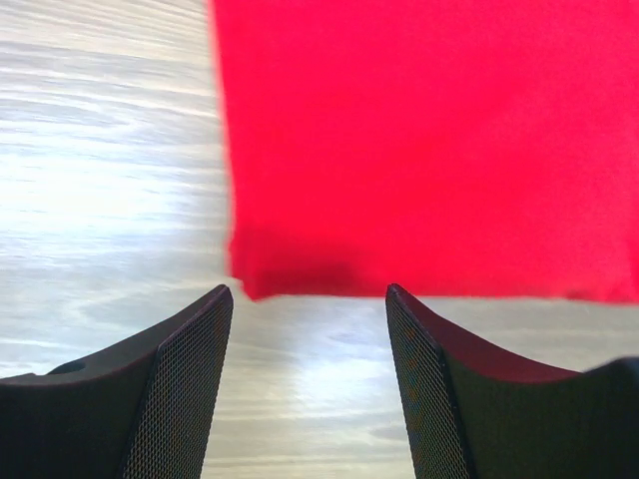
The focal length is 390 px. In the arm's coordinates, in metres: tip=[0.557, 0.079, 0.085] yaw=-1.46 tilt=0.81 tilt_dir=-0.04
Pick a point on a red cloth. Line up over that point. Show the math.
Red cloth: pixel (429, 147)
Where the gripper would land: (292, 270)
Offset right in the picture ≈ 0.076 m
Offset up in the picture ≈ 0.066 m
Picture right, in the arm's axes = (cos(yaw), sin(yaw)) = (cos(-1.46), sin(-1.46)) = (0.111, -0.994)
Picture up, in the arm's axes = (-sin(yaw), cos(yaw)) = (0.994, 0.111)
Move = offset right · picture right + offset up · picture up = 0.076 · (0.111, -0.994) + 0.066 · (0.994, 0.111) = (0.074, -0.068) m
New position = tip + move = (0.557, 0.079) + (0.074, -0.068) = (0.631, 0.011) m
Distance to move = √(0.074² + (-0.068)²) = 0.100 m
Lined up to begin with (within 0.02 m)? 0.100 ≥ 0.02, so no
